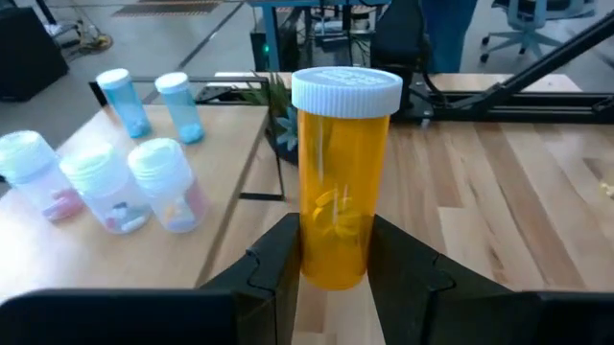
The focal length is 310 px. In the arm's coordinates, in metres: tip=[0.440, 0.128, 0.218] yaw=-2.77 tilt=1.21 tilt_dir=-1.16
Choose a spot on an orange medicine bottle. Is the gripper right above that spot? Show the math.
Orange medicine bottle: at (342, 182)
Where the gripper would land: (337, 229)
Gap right in the image ~ 0.002 m
Gap up in the image ~ -0.008 m (measured parallel to the ground, though from here the point appears above the landing spot)
Image right, in the arm's axes = (cos(yaw), sin(yaw)) = (cos(-2.77), sin(-2.77)) = (-0.932, -0.363)
Image up, in the arm's axes = (-sin(yaw), cos(yaw)) = (0.363, -0.932)
Move = gap right * image right + gap up * image up = 0.002 * (-0.932, -0.363) + (-0.008) * (0.363, -0.932) = (-0.005, 0.007) m
New position = tip + move = (0.440, 0.128) + (-0.005, 0.007) = (0.435, 0.135) m
Distance to move = sqrt((-0.005)**2 + 0.007**2) = 0.009 m
Lined up (within 0.02 m)? 0.009 < 0.02, so yes
